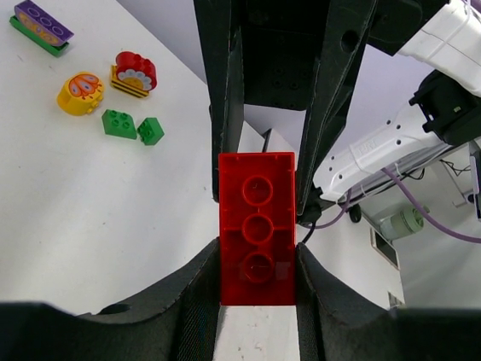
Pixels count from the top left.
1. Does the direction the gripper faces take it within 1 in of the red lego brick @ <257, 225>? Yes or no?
Yes.
